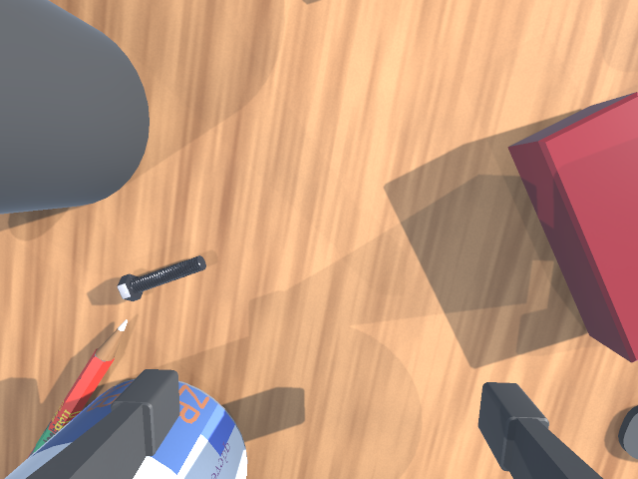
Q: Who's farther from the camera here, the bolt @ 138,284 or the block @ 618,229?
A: the bolt
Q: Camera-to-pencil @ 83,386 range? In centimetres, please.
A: about 15.2 cm
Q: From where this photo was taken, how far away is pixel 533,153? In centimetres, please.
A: about 11.5 cm
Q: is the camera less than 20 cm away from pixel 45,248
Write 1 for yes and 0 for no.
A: 1
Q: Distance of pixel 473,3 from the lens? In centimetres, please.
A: about 12.5 cm
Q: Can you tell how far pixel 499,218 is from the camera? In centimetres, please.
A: about 13.6 cm
